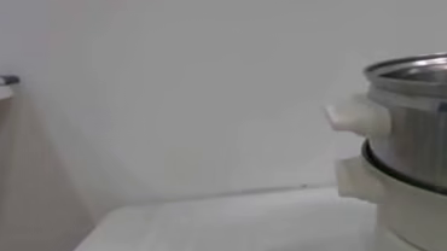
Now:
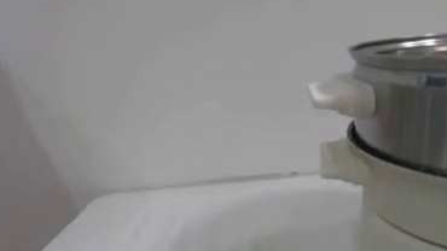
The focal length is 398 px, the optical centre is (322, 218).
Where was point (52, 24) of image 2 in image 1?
[74, 45]
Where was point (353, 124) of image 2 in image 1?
[367, 143]
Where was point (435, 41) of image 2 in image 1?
[446, 59]
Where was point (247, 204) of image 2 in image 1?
[261, 217]
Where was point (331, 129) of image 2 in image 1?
[346, 146]
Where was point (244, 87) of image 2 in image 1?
[258, 102]
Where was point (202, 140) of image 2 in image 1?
[216, 154]
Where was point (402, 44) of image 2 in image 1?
[416, 62]
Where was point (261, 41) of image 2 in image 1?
[275, 58]
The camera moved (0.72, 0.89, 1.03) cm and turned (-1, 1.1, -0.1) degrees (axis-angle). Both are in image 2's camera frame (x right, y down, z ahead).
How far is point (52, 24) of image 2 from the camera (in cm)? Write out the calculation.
Match in image 1: (74, 45)
Lens distortion: small
Corrected for the turn = (74, 45) rotated by (1, -1.1, 0.1) degrees = (62, 34)
Shift in x = 62 - 52 = 10 px
Pixels from centre = 62 - 322 = -260 px
Depth = (focal length * move right - pixels from centre * move ahead) / shift = (398 * 0.72 - (-260) * 1.03) / 10 = (286.56 - (-267.8)) / 10 = 554.36 / 10 = 55.4 cm
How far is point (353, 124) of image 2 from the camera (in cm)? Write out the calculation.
Match in image 1: (367, 143)
Lens distortion: small
Corrected for the turn = (367, 143) rotated by (1, -1.1, 0.1) degrees = (360, 136)
Shift in y = 136 - 124 = 12 px
Pixels from centre = 136 - 218 = -82 px
Depth = (focal length * move down - pixels from centre * move ahead) / shift = (398 * 0.89 - (-82) * 1.03) / 12 = (354.22 - (-84.46)) / 12 = 438.68 / 12 = 36.6 cm
